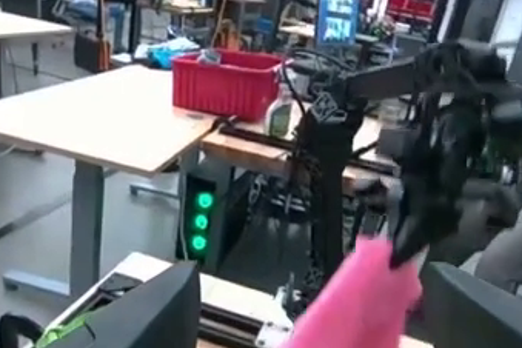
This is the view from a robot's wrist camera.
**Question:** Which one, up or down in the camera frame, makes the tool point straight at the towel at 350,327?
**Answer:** down

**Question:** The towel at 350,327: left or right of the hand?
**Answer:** right

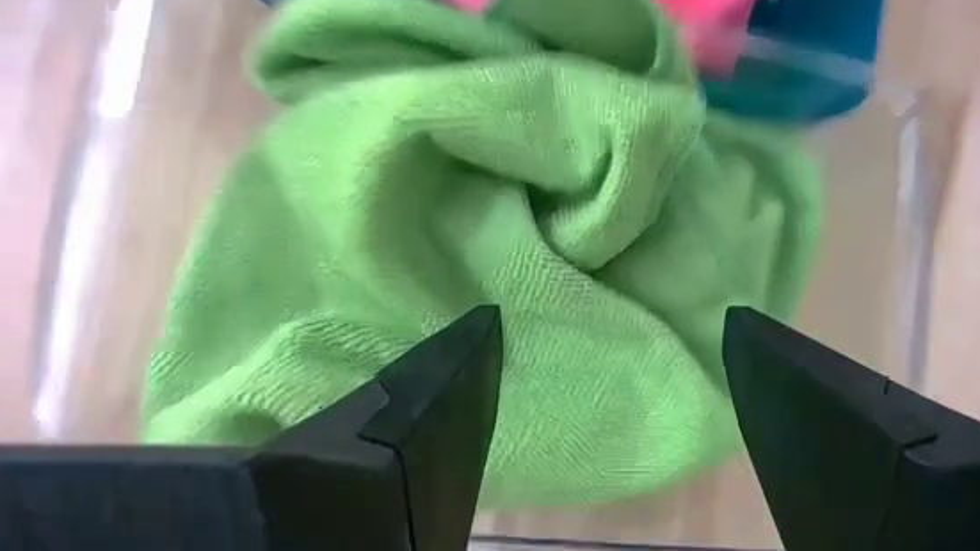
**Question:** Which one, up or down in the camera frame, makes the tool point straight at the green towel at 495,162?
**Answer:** up

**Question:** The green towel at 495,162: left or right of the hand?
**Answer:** left

